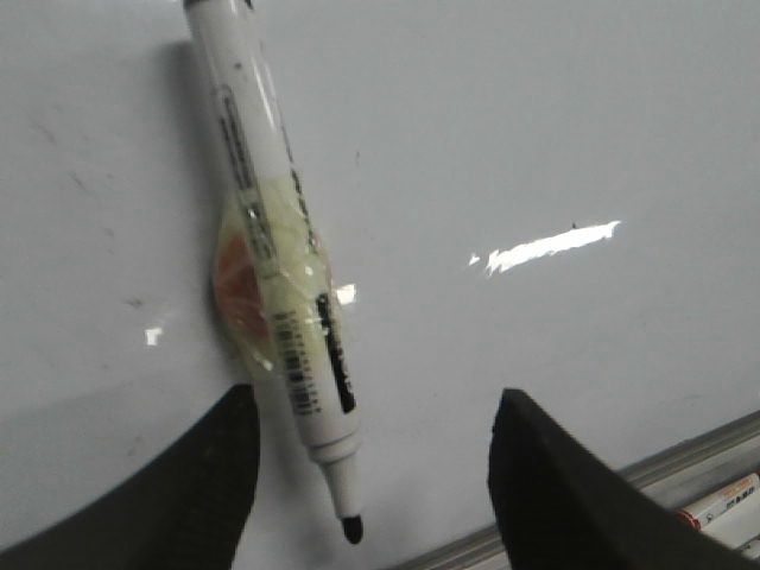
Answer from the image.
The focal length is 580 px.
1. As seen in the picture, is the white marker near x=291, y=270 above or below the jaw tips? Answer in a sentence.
The white marker near x=291, y=270 appears above the jaw tips in the picture.
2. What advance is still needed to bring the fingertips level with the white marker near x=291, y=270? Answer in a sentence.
The approach depth from the fingertips to the white marker near x=291, y=270 is about 3.2 cm.
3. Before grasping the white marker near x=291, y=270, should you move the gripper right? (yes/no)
no
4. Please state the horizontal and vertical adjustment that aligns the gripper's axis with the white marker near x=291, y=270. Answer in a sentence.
The in-plane displacement from the gripper axis to the white marker near x=291, y=270 amounts to 2.0 cm to the left and 2.1 cm up.
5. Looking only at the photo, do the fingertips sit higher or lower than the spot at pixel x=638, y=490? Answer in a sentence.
In the photo, the fingertips appear higher than the spot at pixel x=638, y=490.
